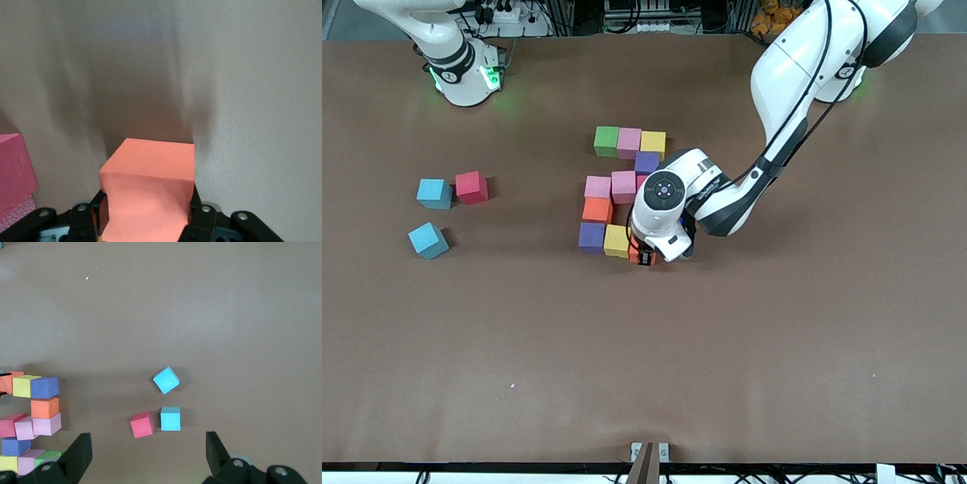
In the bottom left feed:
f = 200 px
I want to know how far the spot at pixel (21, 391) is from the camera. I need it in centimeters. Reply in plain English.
The z-distance from the camera to the spot at pixel (21, 391) is 64 cm.

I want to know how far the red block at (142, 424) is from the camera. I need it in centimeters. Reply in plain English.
The z-distance from the camera to the red block at (142, 424) is 63 cm.

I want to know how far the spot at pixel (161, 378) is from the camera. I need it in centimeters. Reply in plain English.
The z-distance from the camera to the spot at pixel (161, 378) is 60 cm.

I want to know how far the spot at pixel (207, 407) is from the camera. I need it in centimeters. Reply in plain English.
The z-distance from the camera to the spot at pixel (207, 407) is 66 cm.

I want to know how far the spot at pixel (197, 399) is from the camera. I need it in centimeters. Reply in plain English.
The z-distance from the camera to the spot at pixel (197, 399) is 66 cm.

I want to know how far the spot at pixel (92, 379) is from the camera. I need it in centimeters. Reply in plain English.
The z-distance from the camera to the spot at pixel (92, 379) is 68 cm.

